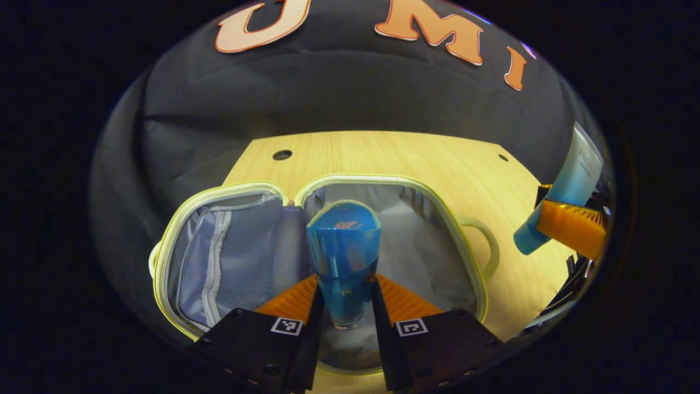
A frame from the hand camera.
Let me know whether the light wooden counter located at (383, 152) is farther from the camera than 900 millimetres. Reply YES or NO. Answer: NO
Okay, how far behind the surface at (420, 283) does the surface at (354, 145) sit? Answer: 306 millimetres
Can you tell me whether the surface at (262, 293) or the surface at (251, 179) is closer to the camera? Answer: the surface at (262, 293)
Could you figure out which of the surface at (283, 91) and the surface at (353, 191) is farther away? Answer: the surface at (283, 91)
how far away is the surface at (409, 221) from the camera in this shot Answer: 281 millimetres
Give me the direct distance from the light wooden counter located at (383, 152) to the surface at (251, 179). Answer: 377 millimetres
